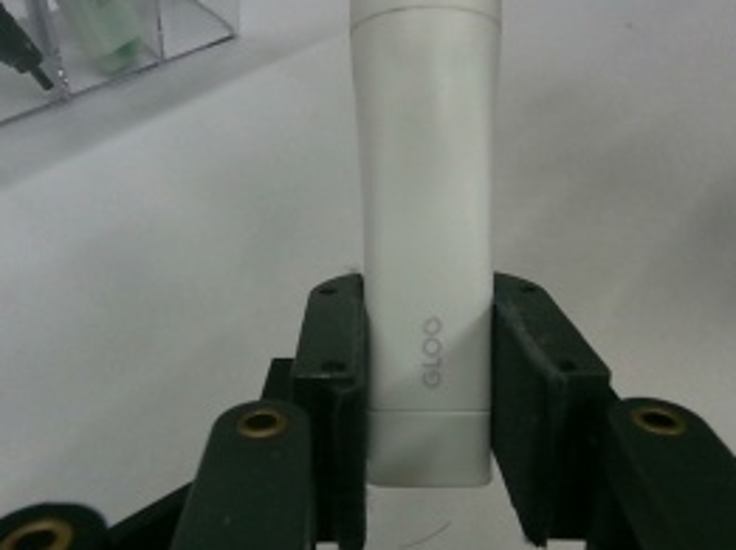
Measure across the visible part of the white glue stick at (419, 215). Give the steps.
Real size ≈ 1.6 cm
Endpoints: (365, 215), (489, 215)
Size in the image = 489 − 365 = 124 px
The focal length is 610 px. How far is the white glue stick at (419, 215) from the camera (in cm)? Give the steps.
Distance from the camera = focal length × real size / size in the image = 610 × 1.6 / 124 = 7.9 cm
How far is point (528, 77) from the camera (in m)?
0.287
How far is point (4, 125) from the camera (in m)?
0.212
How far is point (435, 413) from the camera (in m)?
0.079
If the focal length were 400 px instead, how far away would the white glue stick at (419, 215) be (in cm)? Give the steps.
Distance from the camera = focal length × real size / size in the image = 400 × 1.6 / 124 = 5.2 cm
